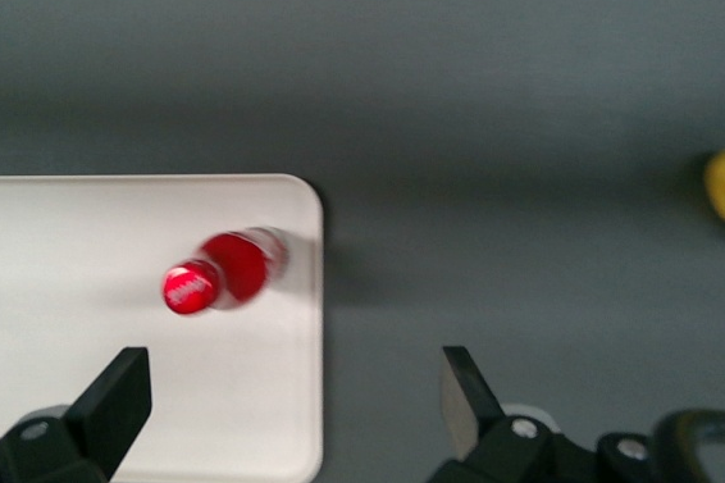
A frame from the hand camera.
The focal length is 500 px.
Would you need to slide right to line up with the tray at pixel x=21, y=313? no
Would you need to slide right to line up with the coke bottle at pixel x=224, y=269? no
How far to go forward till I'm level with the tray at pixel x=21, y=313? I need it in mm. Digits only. 279
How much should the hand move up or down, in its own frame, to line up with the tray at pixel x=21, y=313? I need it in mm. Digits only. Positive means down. 99
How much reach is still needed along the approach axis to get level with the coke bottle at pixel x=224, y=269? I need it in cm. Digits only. 12.6
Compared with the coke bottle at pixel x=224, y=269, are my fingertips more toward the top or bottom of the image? bottom
